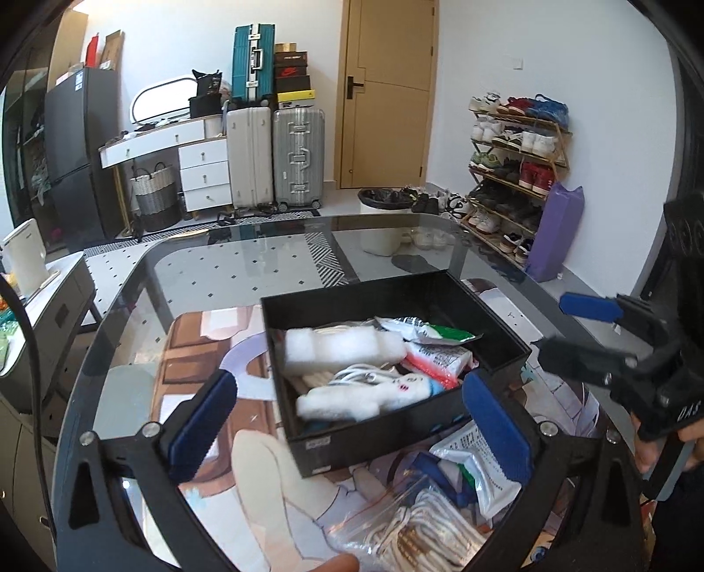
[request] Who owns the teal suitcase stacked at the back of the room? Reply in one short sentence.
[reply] I can't tell who owns it from the photo.
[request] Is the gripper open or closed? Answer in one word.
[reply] Open
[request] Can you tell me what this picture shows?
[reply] A gripper is held over a glass table with an open black box of packets, cables and white soft-looking items, in a room with suitcases, a door and a shoe rack behind.
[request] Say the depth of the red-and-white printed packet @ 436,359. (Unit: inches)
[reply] approx. 7.9 in
